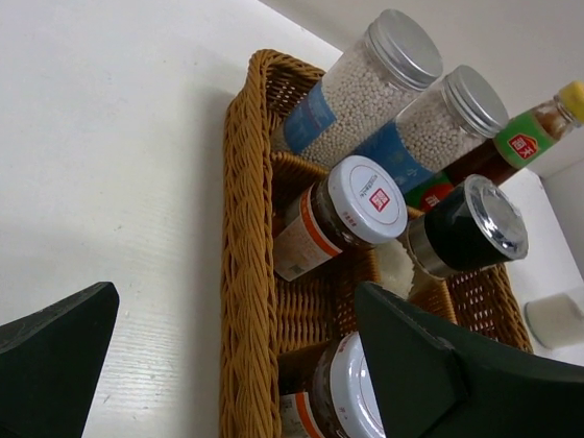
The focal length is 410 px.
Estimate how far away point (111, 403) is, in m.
0.23
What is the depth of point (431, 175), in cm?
33.9
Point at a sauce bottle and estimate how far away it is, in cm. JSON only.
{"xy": [531, 134], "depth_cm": 31.3}
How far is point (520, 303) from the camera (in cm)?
52.2
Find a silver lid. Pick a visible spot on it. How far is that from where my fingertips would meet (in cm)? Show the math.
Where the fingertips would meet: pixel (234, 292), depth ≈ 14.9 cm
Silver lid: pixel (408, 52), depth ≈ 25.5 cm
Ahead = object depth - fingertip depth = 25.5 - 14.9 = 10.6 cm
Right of the fingertips ≈ 10.7 cm
Down from the fingertips ≈ -14.0 cm
Distance = sqrt(ahead^2 + right^2 + down^2) = sqrt(10.6^2 + 10.7^2 + (-14.0)^2) = 20.6 cm
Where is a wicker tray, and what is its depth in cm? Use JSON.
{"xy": [273, 316], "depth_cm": 23.5}
